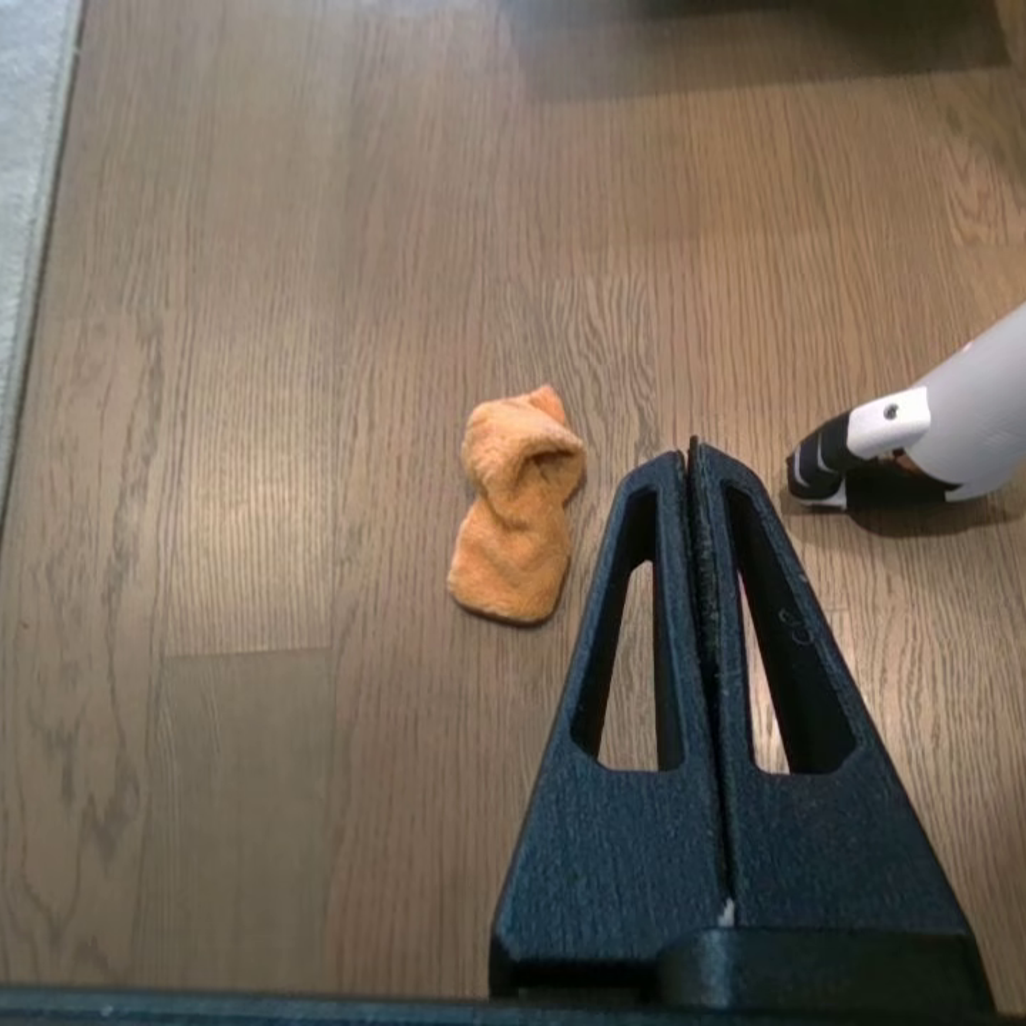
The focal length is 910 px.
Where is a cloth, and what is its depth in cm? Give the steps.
Pixel: (516, 505)
Edges: (505, 623), (531, 391)
Span in the image = sqrt((531 - 505)**2 + (623 - 391)**2) = 233 px
True span ~ 17.9 cm
Depth = focal length * true span / span in the image = 910 * 17.9 / 233 = 69.9 cm
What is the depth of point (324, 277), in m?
0.78
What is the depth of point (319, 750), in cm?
65.0
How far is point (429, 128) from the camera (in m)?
0.82
